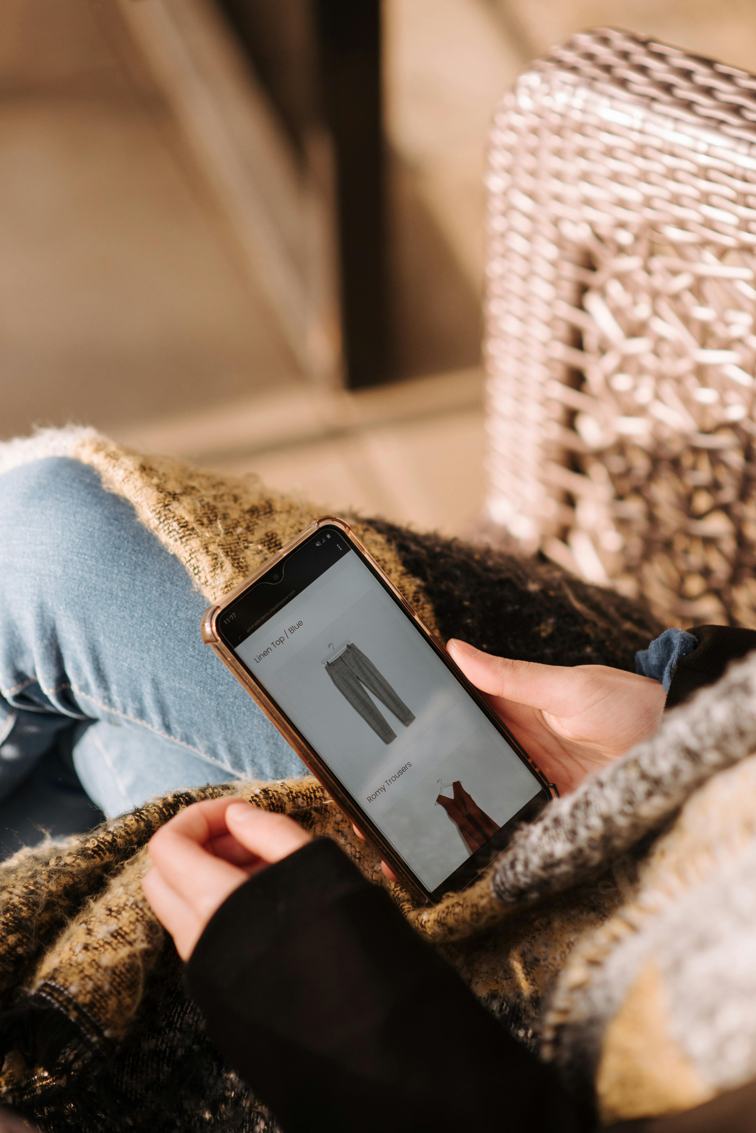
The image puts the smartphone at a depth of 16.9 inches.
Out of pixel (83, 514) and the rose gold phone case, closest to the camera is the rose gold phone case.
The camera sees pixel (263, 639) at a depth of 16.2 inches.
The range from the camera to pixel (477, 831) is 17.3 inches.
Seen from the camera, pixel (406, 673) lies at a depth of 17.4 inches.
